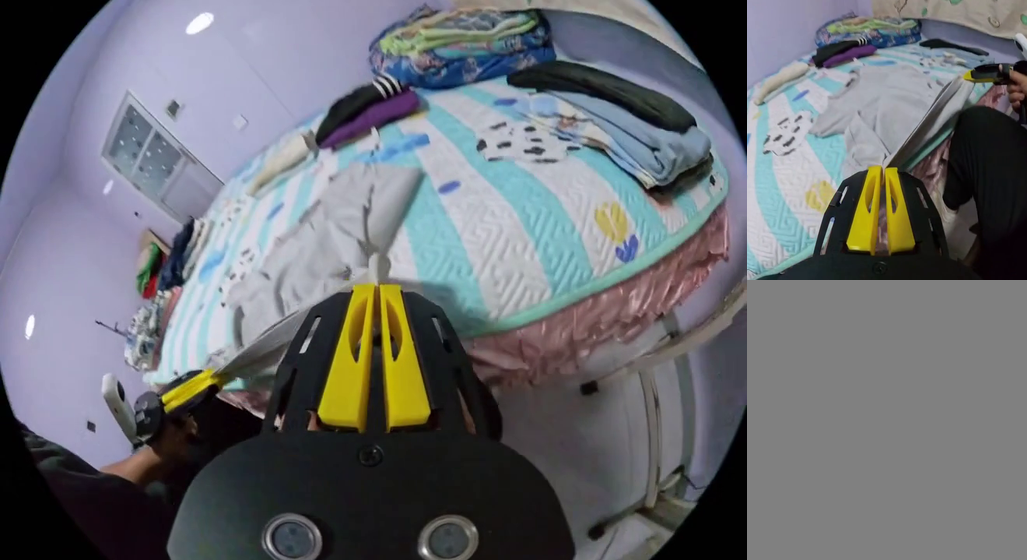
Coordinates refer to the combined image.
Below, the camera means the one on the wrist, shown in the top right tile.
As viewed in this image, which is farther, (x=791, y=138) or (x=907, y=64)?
(x=907, y=64)

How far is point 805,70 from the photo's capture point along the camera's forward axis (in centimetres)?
76.7

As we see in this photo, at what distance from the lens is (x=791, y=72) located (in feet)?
2.301

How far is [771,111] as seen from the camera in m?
0.518

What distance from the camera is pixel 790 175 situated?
0.277 m

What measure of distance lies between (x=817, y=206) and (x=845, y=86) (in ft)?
1.676

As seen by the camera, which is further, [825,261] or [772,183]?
[772,183]

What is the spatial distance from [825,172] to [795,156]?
0.395 ft

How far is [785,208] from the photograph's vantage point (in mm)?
227

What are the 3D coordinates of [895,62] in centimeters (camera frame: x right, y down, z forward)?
(5.6, -49.5, 78.2)

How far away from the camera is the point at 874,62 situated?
809 millimetres

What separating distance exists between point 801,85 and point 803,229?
2.528 feet

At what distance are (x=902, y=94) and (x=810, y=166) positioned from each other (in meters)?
0.377

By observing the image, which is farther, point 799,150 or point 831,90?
point 831,90

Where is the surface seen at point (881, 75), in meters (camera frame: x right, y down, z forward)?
(-0.022, -0.316, 0.615)

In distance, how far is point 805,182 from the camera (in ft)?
0.878

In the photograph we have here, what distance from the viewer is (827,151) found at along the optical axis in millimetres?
323
